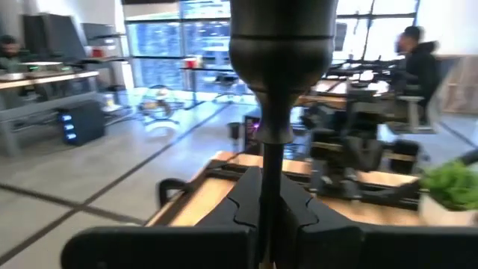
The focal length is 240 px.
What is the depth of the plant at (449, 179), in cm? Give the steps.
Actual size ≈ 10.4 cm
Endpoints: (449, 163), (449, 208)
Size in pixels = 208 - 163 = 45 px
Distance from the camera = focal length × actual size / size in pixels = 240 × 10.4 / 45 = 55.5 cm
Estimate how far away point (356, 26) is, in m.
2.615
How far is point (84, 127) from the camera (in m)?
3.788
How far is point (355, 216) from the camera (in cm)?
62.9
